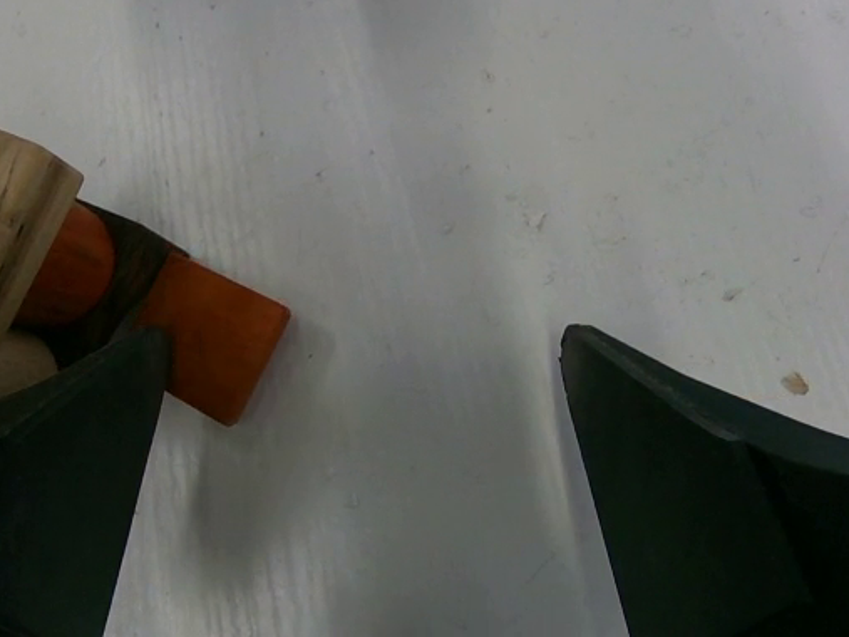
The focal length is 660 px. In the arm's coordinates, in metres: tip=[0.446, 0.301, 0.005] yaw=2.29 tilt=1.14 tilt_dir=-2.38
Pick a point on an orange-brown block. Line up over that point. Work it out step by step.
Orange-brown block: pixel (223, 327)
Going straight down, the gripper lands at: (373, 333)
Gap right in the image ≈ -0.035 m
Gap up in the image ≈ 0.000 m
Image right, in the arm's axes = (cos(yaw), sin(yaw)) = (cos(2.29), sin(2.29)) = (-0.659, 0.752)
Image up, in the arm's axes = (-sin(yaw), cos(yaw)) = (-0.752, -0.659)
Move = gap right * image right + gap up * image up = -0.035 * (-0.659, 0.752) + 0.000 * (-0.752, -0.659) = (0.023, -0.026) m
New position = tip + move = (0.446, 0.301) + (0.023, -0.026) = (0.469, 0.275) m
Length of the move = sqrt(0.023^2 + (-0.026)^2) = 0.035 m
Lined up before the move (within 0.02 m)? 0.035 >= 0.02, so no
